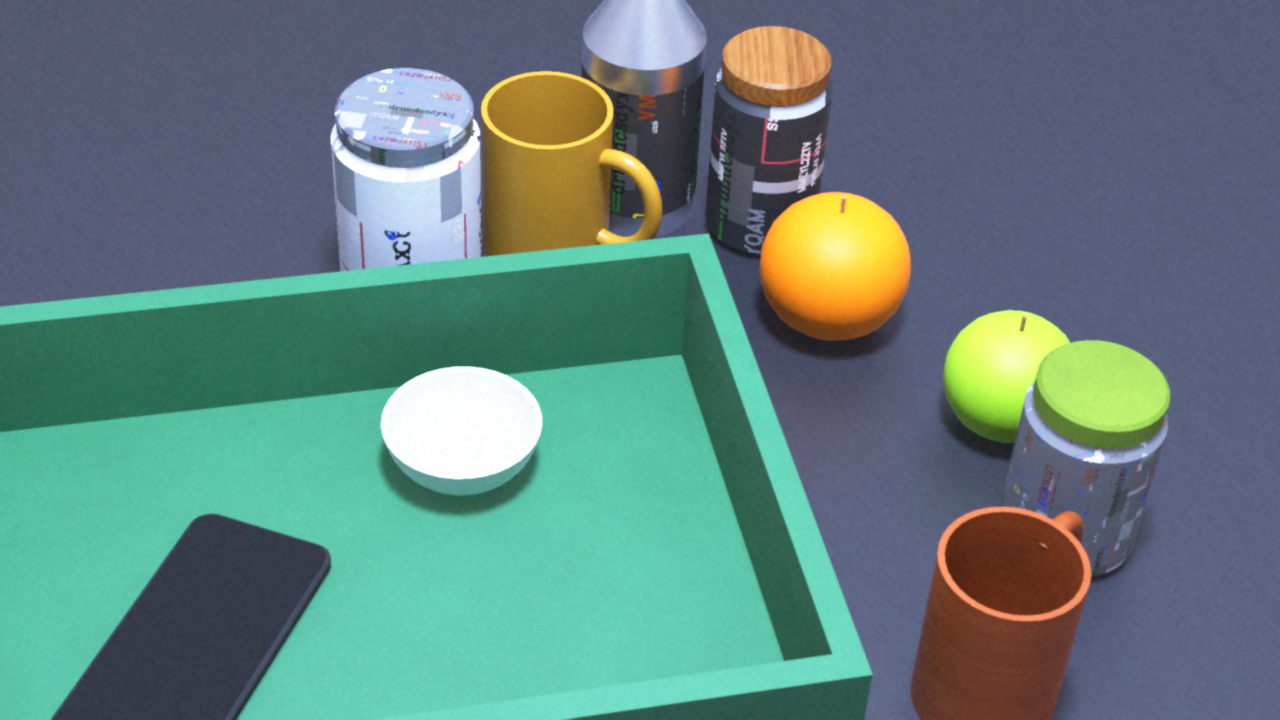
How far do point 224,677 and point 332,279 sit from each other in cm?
21.8

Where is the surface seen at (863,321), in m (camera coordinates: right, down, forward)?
(0.120, -0.021, 1.118)

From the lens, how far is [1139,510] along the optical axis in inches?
39.73

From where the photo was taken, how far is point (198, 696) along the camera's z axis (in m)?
0.942

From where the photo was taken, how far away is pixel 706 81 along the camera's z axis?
1.333m

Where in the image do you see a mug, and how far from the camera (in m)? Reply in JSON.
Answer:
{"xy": [553, 177], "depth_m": 1.123}

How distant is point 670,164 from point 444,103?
6.09 inches

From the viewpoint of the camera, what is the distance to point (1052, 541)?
0.934 m

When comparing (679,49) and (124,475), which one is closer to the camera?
(124,475)

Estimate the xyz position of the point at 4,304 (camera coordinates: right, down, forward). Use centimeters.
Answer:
(-35.0, -3.1, 114.9)

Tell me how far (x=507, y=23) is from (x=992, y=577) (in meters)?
0.577

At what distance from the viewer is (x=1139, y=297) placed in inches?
46.95

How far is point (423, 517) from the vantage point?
1040 mm

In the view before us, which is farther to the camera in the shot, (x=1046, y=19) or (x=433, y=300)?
(x=1046, y=19)

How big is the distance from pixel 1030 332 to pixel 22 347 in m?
0.507

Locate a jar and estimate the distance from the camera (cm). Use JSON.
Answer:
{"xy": [1091, 444], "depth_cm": 96.8}

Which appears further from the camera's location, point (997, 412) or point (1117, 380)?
point (997, 412)

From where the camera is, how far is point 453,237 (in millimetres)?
1107

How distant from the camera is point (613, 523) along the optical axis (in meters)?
1.042
